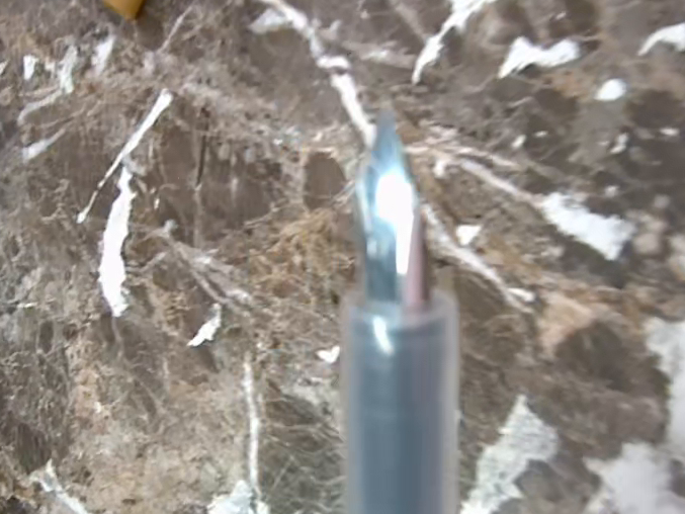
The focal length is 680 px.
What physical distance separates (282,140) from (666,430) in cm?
14.0

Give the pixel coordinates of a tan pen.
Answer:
[397, 490]

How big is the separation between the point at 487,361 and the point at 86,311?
0.148 meters

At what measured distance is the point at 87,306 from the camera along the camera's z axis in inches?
9.87

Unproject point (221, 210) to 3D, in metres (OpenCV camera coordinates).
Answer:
(-0.040, -0.014, 0.232)

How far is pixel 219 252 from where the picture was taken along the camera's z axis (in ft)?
0.749

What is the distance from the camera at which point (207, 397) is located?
0.717 ft

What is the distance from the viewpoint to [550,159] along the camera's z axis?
0.183 meters

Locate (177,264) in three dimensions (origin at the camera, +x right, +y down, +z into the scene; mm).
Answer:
(-55, 3, 236)

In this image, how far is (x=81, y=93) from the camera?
0.275 meters

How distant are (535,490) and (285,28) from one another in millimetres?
158

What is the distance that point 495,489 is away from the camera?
17.1 centimetres

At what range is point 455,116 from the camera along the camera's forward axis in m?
0.199

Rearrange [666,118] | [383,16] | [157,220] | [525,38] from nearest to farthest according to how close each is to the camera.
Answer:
[666,118], [525,38], [383,16], [157,220]

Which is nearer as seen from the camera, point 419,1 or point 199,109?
point 419,1

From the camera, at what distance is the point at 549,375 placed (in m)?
0.171

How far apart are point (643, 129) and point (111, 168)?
18.3 cm

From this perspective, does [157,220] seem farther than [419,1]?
Yes
